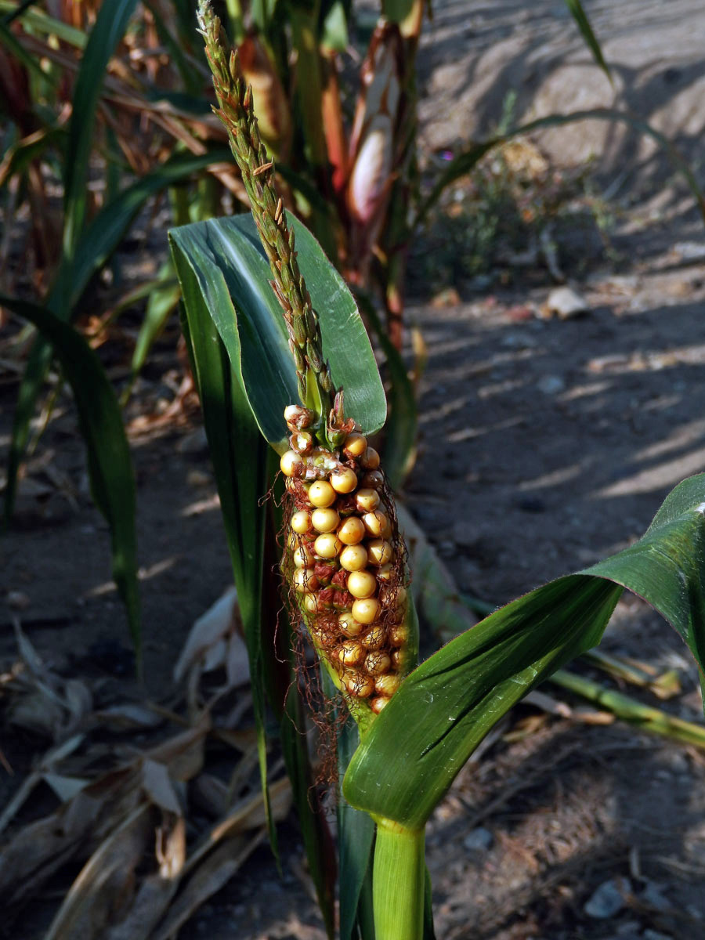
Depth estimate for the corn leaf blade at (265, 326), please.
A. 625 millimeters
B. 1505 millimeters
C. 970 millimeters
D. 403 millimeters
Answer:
D. 403 millimeters
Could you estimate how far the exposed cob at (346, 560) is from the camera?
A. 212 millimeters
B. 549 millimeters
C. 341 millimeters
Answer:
C. 341 millimeters
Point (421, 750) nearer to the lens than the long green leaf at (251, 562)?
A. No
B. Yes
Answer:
B. Yes
